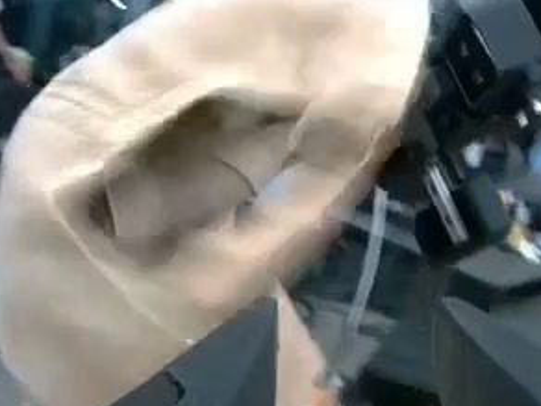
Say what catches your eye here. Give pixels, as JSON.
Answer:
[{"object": "tan hat", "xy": [204, 197]}]

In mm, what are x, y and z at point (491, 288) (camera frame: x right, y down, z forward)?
(435, 167, 1151)

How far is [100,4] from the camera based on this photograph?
139.49 inches

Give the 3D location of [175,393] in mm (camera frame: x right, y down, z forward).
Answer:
(-11, 22, 69)

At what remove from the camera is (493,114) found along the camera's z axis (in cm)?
34.0

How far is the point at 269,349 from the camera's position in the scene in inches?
3.21

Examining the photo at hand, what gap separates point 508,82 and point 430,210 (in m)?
0.084

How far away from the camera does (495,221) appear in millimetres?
328

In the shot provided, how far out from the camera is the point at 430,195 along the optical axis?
349mm

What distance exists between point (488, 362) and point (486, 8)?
29.2cm

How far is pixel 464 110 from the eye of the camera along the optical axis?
33.6 cm

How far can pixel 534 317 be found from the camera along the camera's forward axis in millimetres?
1191

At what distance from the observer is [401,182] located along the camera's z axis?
0.350m
